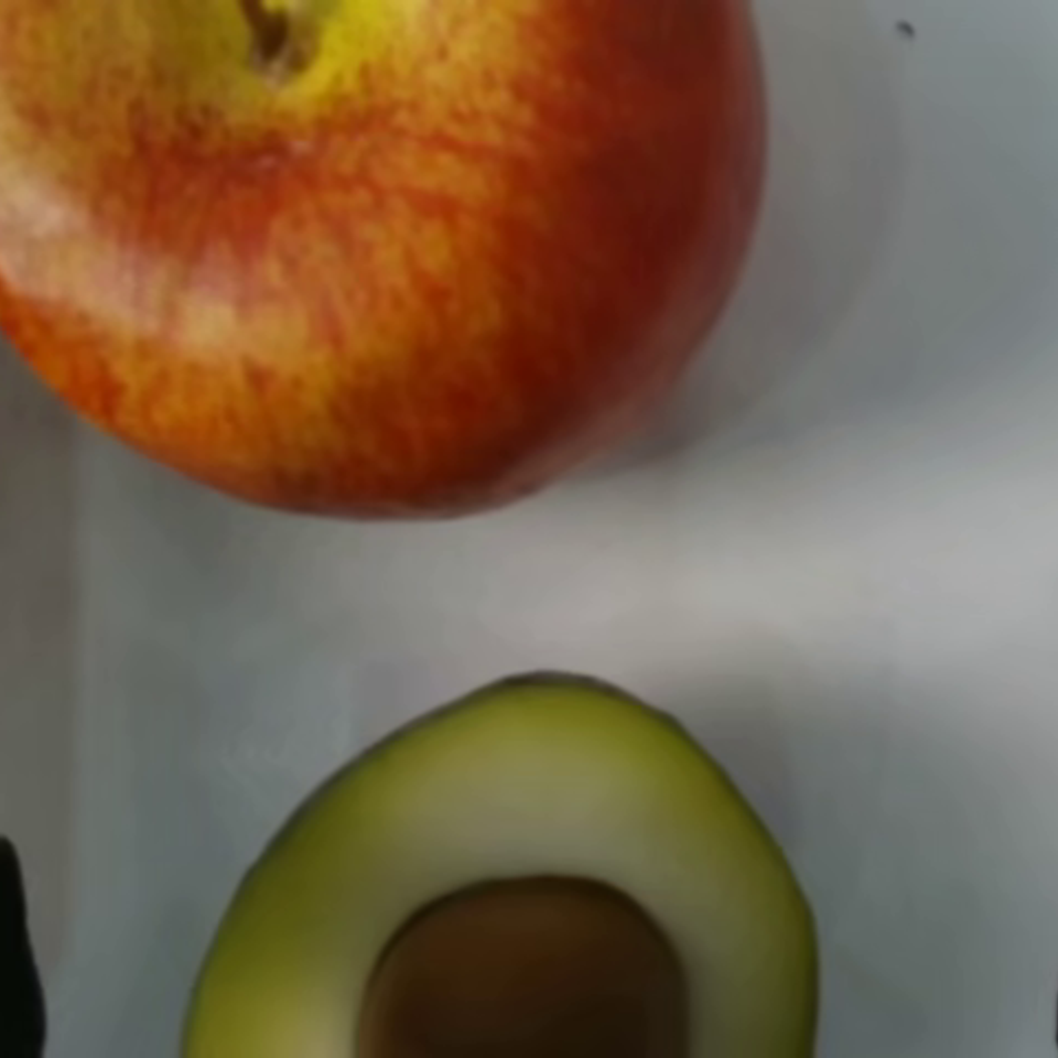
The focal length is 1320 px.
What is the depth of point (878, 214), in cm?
16.5
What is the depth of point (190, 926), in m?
0.175
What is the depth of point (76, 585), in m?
0.178
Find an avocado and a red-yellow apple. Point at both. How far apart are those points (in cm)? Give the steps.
Avocado: pixel (512, 884), depth ≈ 12.9 cm
Red-yellow apple: pixel (336, 245), depth ≈ 10.3 cm
Gap in the image plane ≈ 5.8 cm
Depth gap = 12.9 - 10.3 = 2.6 cm
Distance = sqrt(gap in the image plane^2 + depth gap^2) = sqrt(5.8^2 + 2.6^2) = 6.4 cm
